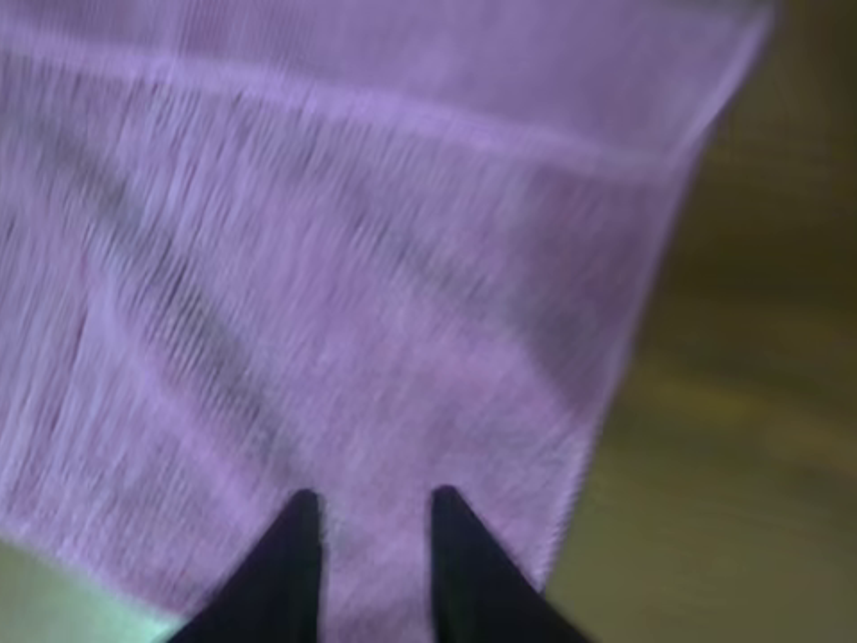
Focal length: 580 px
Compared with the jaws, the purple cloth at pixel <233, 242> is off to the left.
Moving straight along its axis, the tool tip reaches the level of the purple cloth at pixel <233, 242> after 11.4 cm.
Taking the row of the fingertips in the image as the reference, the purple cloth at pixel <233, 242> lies above it.
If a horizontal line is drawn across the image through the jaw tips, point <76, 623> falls below it.
